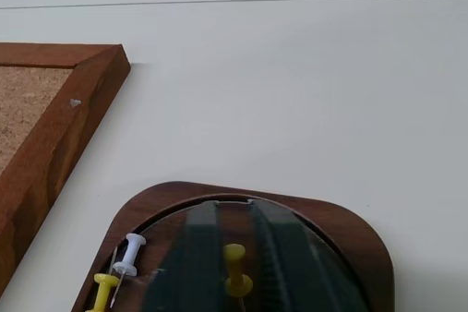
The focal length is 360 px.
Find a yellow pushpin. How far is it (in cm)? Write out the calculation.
Position in the image: (236, 270)
Opposite edges: (237, 243), (239, 303)
Size in pixels = √((239 − 237)² + (303 − 243)²) = 60 px
True size ≈ 1.7 cm
Distance = focal length × true size / size in pixels = 360 × 1.7 / 60 = 10.2 cm
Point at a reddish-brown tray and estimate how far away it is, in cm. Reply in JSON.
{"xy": [350, 225], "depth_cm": 11.7}
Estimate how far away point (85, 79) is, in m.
0.18
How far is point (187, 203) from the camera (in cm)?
13.5
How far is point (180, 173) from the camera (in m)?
0.16
